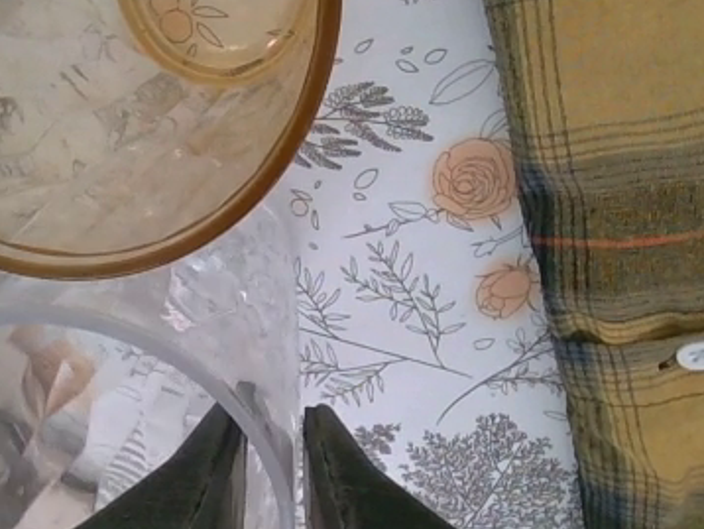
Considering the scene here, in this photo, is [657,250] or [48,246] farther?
[657,250]

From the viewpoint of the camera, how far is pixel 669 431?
0.241 meters

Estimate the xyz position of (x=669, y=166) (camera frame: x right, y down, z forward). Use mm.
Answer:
(82, -25, 211)

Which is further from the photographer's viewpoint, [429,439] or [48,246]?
[429,439]

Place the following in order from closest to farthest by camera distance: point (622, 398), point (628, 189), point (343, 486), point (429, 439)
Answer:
point (343, 486)
point (628, 189)
point (622, 398)
point (429, 439)

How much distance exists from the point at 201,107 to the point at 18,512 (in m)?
0.131

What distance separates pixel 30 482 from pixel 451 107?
0.525ft

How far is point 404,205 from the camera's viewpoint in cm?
25.4

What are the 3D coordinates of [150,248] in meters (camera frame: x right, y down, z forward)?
(-0.030, -0.002, 0.114)

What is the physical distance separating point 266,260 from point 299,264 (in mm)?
14

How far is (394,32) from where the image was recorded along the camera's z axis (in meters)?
0.235

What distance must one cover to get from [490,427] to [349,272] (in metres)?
0.078

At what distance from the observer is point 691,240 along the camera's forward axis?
21.7 centimetres

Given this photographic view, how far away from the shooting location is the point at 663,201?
0.214 meters

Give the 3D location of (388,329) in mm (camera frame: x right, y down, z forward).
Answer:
(12, 23, 269)

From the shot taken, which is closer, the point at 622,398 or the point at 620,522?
the point at 622,398

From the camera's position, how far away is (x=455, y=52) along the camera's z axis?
9.33 inches

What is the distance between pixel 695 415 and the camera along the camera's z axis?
23.8 cm

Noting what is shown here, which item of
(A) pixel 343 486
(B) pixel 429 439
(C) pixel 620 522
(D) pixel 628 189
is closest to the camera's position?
(A) pixel 343 486

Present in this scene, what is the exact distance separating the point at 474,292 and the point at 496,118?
0.057m

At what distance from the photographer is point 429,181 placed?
251 millimetres

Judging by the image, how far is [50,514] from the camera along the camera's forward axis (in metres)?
0.170

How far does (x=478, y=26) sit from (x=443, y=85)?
19mm
